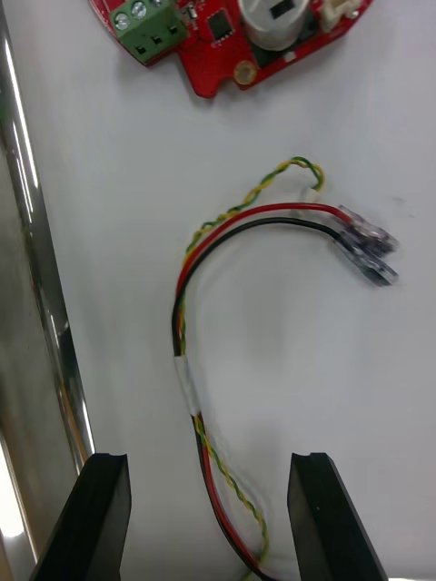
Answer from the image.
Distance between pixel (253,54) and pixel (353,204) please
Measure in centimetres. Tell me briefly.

roughly 5.2 centimetres

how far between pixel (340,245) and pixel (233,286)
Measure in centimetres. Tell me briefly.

Best guess: 3.6 centimetres.

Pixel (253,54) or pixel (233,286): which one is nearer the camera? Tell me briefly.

Pixel (253,54) is nearer the lens.

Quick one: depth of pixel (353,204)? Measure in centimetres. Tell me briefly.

The camera is 11.1 centimetres from pixel (353,204).

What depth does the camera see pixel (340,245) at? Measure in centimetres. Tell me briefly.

11.3 centimetres from the camera.

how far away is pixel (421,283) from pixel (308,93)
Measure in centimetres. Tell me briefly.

6.9 centimetres or so.

